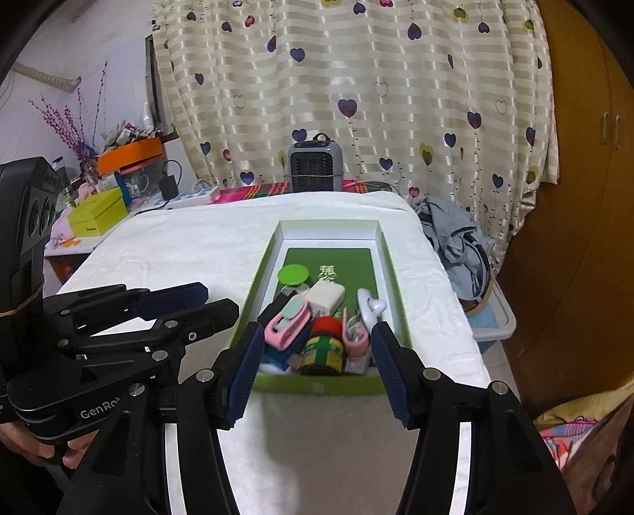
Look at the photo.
<question>Quick one: depth of the white hook at pixel (371, 307), in cm? Reply in plain English.</question>
<answer>The camera is separated from the white hook at pixel (371, 307) by 20 cm.</answer>
<question>Range to the white block at pixel (327, 295), in cm? Reply in plain English.</question>
<answer>The camera's distance to the white block at pixel (327, 295) comes out to 24 cm.</answer>
<question>how much behind the point at (116, 230) is the point at (405, 126)
In cm, please. Reply in plain English.</question>
<answer>Relative to the point at (116, 230), the point at (405, 126) is further back by 15 cm.</answer>
<question>Checking: how far is the grey heater at pixel (315, 163) from my camera right now, in cm? Reply in plain English.</question>
<answer>In this image, the depth of the grey heater at pixel (315, 163) is roughly 46 cm.</answer>
<question>How far does the camera sit from the pink clip at pixel (285, 323), in cm? Reply in plain English.</question>
<answer>The distance between the lens and the pink clip at pixel (285, 323) is 20 cm.</answer>
<question>Measure the white hook at pixel (371, 307) to the green round lid at pixel (293, 274), straight line. In cm, please. Reply in plain English.</question>
<answer>Taking depth into account, the white hook at pixel (371, 307) and the green round lid at pixel (293, 274) are 10 cm apart.</answer>
